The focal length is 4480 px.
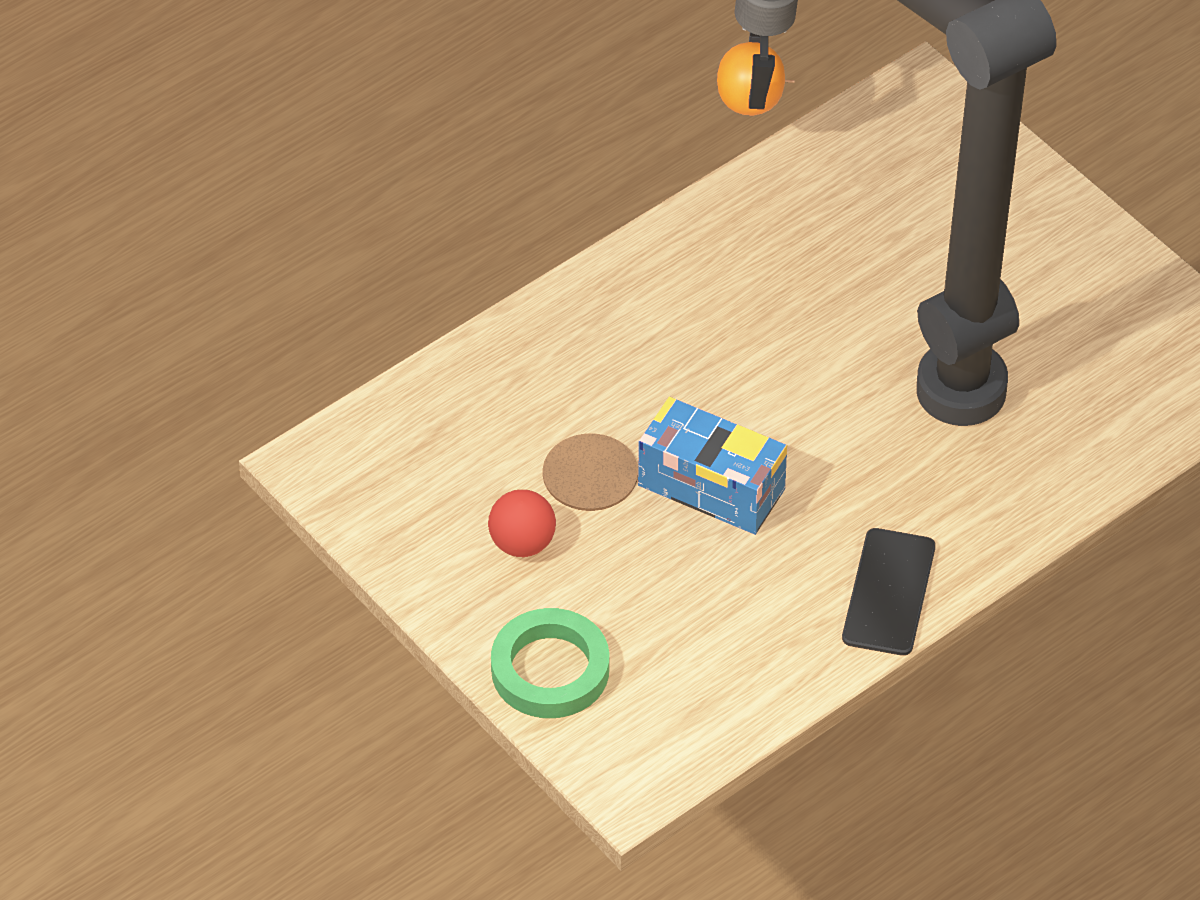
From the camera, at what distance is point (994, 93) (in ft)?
13.606

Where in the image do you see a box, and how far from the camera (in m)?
(712,465), 4.393 m

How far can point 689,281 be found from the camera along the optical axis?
182.55 inches

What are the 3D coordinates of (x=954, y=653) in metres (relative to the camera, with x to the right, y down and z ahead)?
(0.430, 0.247, 5.443)

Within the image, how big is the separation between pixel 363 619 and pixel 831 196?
41.25 inches

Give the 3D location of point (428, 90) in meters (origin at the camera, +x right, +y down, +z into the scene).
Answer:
(-0.230, -0.483, 6.026)

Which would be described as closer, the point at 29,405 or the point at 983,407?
the point at 983,407

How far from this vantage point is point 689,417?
174.45 inches

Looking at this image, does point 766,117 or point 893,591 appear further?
point 766,117

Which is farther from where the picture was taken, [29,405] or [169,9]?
[169,9]

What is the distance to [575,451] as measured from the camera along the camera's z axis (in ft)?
14.739

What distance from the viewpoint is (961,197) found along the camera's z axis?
4282mm

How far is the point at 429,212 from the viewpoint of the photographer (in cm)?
589.0

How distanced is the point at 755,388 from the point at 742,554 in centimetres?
21.2

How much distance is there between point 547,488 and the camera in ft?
14.650

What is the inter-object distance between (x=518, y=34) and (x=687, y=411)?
1.747 meters

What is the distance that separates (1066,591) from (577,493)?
120.7cm

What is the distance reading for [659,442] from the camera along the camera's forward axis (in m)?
4.411
